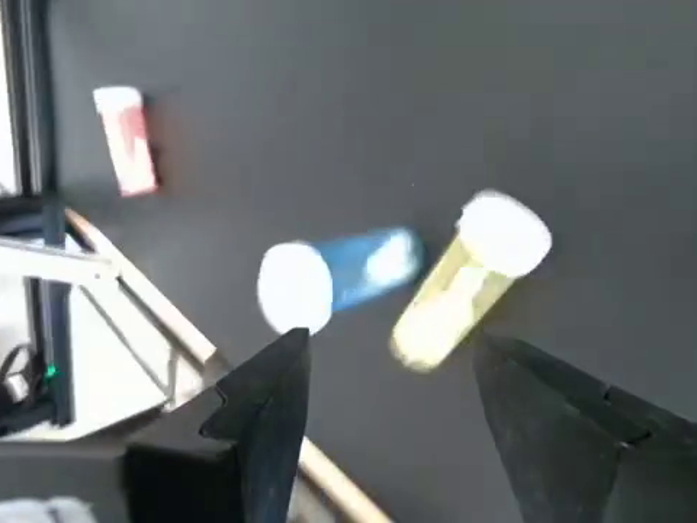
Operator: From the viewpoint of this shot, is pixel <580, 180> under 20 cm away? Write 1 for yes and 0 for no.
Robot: 1
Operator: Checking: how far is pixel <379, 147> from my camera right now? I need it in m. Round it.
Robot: 0.19 m
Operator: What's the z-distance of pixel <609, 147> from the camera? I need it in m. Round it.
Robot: 0.14 m
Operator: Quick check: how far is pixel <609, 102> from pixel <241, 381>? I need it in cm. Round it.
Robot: 13 cm
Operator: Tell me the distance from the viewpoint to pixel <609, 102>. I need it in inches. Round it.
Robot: 5 in
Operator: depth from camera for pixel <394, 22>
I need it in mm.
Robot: 179 mm
